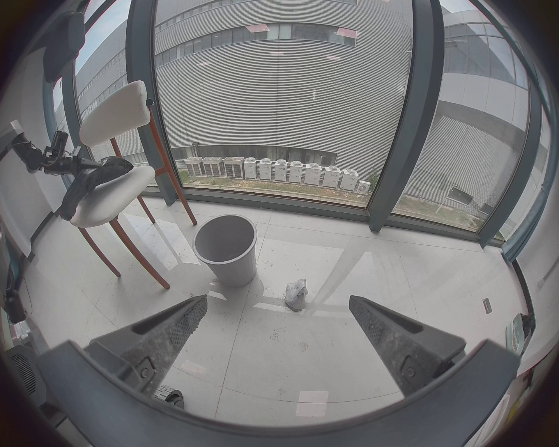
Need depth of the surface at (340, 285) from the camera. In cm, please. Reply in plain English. The range from the camera to the surface at (340, 285) is 62.0 cm.
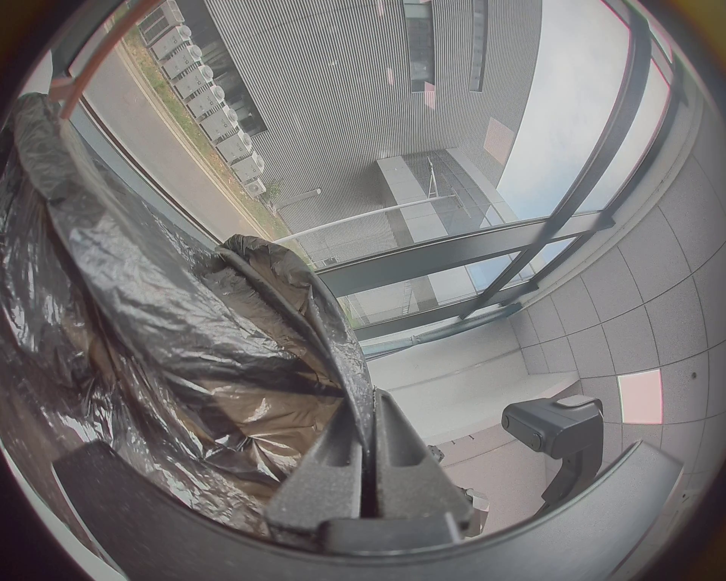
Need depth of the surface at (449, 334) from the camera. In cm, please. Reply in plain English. The range from the camera to the surface at (449, 334) is 307.7 cm.
